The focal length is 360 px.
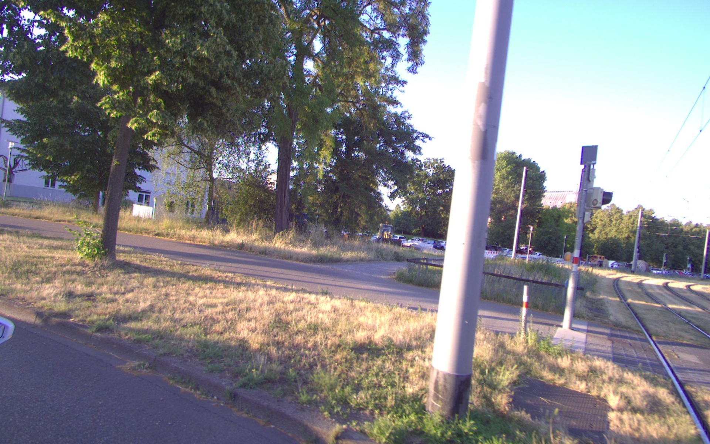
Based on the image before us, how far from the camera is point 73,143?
16.9 m

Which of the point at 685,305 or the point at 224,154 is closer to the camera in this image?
the point at 685,305

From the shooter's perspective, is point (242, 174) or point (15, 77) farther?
point (242, 174)

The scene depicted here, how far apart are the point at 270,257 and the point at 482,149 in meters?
11.5

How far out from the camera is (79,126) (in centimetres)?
1660

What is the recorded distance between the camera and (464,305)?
9.28m

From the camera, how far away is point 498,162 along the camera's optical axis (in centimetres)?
294

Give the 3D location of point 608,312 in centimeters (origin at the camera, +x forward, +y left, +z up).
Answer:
(1119, -772, -236)

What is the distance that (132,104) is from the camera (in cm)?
657

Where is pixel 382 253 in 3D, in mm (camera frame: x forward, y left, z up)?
(20274, -1424, -1152)

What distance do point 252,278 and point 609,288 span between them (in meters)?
21.4

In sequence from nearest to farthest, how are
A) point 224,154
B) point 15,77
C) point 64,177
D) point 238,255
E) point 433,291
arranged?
point 15,77
point 433,291
point 238,255
point 64,177
point 224,154

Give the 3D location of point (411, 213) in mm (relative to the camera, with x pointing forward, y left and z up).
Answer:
(68696, -10336, 3350)

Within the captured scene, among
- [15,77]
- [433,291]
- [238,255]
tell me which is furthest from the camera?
[238,255]

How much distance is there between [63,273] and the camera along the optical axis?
657cm

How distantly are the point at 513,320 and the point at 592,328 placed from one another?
2079 mm

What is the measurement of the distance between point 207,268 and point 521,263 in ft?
61.4

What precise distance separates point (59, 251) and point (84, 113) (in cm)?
1011

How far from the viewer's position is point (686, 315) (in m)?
13.4

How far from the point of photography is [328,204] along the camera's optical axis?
945 inches

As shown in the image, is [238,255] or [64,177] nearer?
[238,255]

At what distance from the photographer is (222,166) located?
2130cm

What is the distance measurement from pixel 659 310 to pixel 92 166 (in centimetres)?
2536
